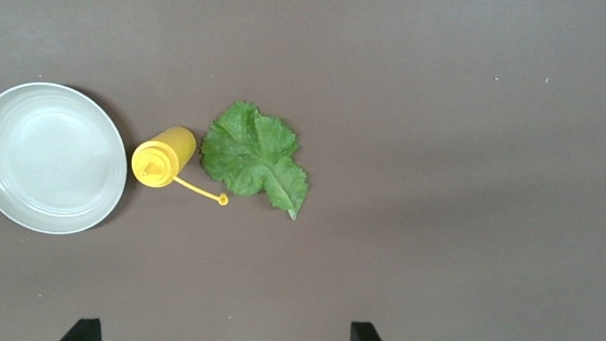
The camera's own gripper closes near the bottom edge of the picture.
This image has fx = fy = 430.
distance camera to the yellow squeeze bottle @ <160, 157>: 410 millimeters.
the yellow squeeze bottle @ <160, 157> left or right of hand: Left.
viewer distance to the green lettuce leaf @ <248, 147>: 546 millimeters.
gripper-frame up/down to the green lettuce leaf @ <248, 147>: Up 52 millimeters.
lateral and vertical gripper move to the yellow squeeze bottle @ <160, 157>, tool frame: Left 80 millimeters and up 49 millimeters.
